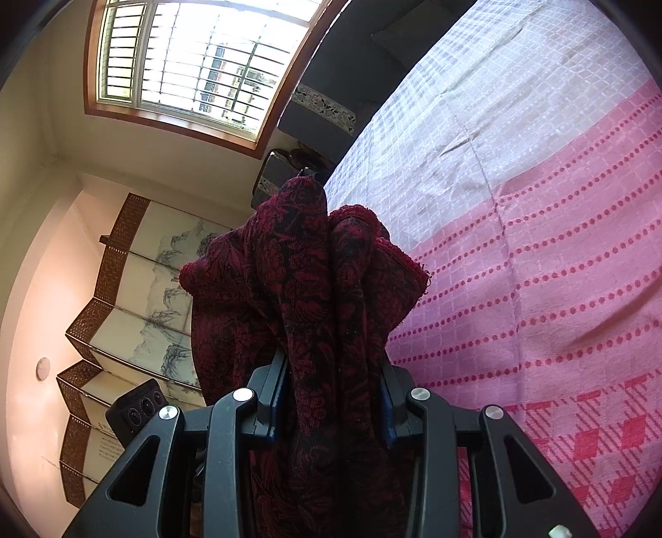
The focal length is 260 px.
Work out whether the bed cover located at [538, 248] or the spot at [382, 409] is the more distant one. Not visible? Then just say "can't see it".
The bed cover located at [538, 248]

For my depth test, please say which of the spot at [422, 330] and the folding screen located at [137, 298] is the farther object. Not visible? Then just say "can't see it".
The folding screen located at [137, 298]

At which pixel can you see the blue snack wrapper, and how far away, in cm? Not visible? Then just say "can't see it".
can't see it

